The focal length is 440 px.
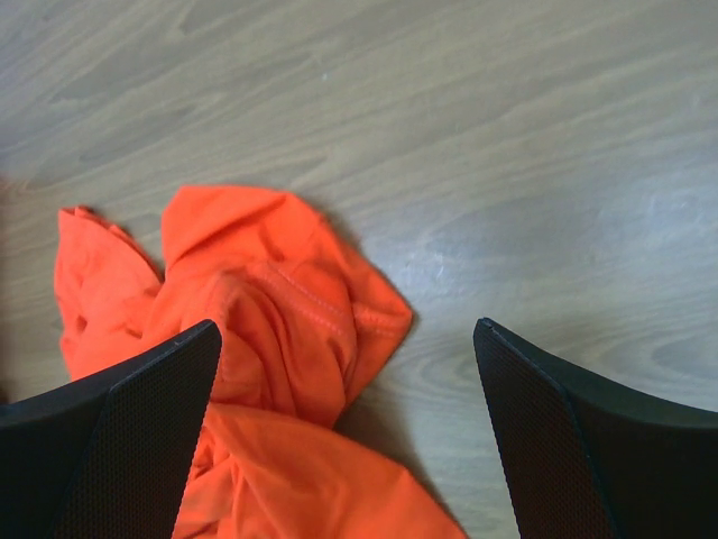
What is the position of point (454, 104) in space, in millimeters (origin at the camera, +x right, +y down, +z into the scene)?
(50, -90, 236)

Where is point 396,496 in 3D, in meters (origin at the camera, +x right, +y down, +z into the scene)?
(0.019, 0.121, 0.235)

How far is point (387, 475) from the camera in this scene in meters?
0.23

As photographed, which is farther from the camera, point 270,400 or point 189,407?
point 270,400

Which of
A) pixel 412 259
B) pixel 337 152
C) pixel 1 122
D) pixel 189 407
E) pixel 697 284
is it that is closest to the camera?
pixel 189 407

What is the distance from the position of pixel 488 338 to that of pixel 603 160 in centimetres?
12.2

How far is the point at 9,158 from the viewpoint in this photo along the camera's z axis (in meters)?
0.47

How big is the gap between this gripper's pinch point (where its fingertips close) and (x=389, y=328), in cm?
8.9

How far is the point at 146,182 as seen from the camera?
1.168 ft

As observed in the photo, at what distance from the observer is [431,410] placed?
0.23m

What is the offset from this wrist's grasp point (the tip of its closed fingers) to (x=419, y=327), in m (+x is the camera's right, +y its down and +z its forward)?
(0.037, 0.010, 0.091)

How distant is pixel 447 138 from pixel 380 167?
0.04 metres

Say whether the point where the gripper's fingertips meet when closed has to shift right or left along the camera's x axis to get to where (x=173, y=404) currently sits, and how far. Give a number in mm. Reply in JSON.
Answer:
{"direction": "left", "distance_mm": 43}

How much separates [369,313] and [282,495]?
0.10m

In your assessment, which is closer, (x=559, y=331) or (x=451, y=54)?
(x=559, y=331)

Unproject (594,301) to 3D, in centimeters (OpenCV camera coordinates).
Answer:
(10.6, 1.4, 20.1)

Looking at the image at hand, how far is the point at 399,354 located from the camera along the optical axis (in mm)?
245

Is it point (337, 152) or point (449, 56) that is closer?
point (449, 56)

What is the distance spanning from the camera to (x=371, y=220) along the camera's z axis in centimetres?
25.7

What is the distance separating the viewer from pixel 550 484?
0.09 metres

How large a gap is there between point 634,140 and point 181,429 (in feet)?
0.70

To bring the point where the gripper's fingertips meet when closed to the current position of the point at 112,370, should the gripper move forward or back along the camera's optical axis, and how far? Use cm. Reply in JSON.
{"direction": "back", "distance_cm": 4.6}

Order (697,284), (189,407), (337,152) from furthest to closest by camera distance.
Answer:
1. (337,152)
2. (697,284)
3. (189,407)

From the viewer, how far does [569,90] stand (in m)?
0.21

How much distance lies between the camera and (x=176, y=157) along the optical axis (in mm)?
340

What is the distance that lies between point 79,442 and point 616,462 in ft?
0.29

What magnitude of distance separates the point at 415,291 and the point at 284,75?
17.1cm
